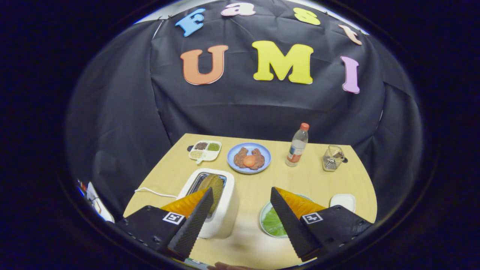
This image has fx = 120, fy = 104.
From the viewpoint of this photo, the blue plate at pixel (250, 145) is 62.5 cm away.
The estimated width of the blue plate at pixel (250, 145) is 20.3 cm.
